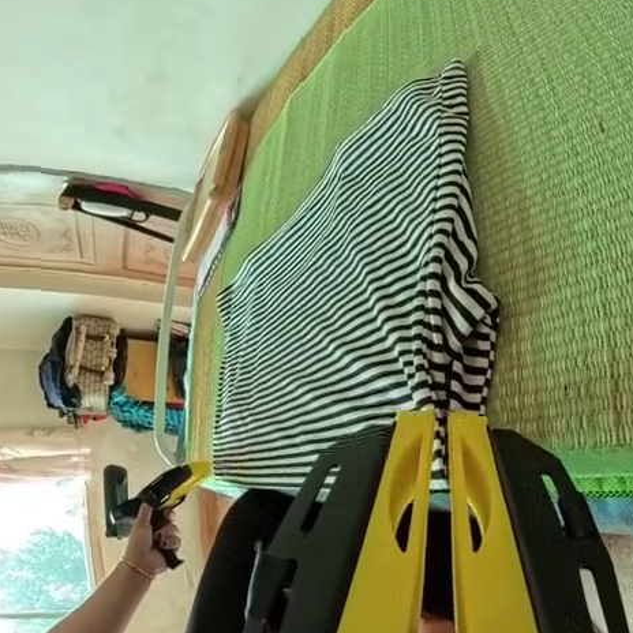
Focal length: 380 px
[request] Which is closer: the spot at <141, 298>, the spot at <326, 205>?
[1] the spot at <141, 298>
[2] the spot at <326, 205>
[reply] 2
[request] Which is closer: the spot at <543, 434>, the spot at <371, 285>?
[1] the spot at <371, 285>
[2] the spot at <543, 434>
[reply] 2
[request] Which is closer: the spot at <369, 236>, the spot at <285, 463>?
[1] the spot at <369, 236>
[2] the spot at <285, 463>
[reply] 1
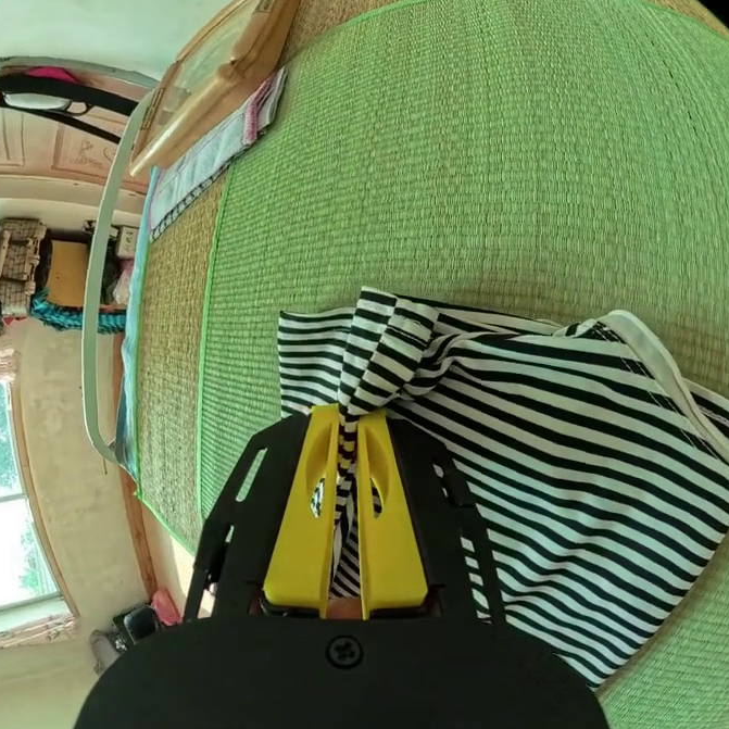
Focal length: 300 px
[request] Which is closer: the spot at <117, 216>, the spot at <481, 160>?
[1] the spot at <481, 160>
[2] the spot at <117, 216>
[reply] 1
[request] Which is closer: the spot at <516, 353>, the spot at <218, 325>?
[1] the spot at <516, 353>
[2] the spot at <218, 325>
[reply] 1
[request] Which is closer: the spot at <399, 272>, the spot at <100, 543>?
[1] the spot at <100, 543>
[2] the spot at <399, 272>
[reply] 2
